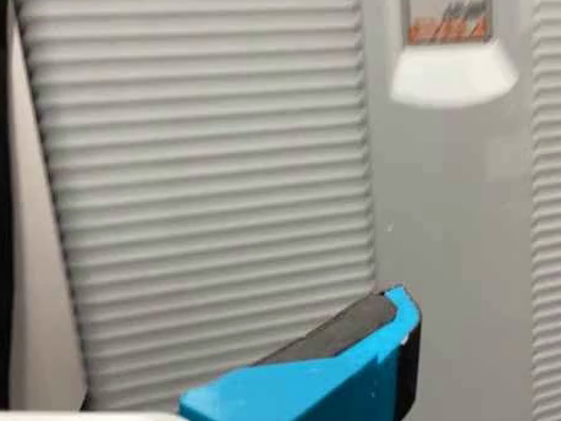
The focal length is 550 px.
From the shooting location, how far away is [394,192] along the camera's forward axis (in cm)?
23.6

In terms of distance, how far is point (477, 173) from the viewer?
243mm

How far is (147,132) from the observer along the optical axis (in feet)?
0.707

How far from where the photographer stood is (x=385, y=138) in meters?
0.233

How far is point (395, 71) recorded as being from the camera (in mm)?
231

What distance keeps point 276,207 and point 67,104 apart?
0.086 metres

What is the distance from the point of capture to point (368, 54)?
0.227m

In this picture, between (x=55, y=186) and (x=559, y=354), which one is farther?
(x=559, y=354)

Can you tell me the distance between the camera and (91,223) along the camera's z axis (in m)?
0.216

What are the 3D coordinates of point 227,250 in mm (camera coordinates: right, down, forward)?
(-21, 16, 227)

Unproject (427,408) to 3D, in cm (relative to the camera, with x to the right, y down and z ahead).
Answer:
(7.0, 9.4, 25.4)

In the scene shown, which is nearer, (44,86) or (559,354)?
(44,86)

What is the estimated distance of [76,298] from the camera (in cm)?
22.0

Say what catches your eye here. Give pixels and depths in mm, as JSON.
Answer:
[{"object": "label", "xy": [447, 29], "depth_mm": 235}]

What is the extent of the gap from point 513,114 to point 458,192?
1.70 inches

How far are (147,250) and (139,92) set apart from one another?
60 mm

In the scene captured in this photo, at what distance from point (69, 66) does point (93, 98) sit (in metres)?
0.013
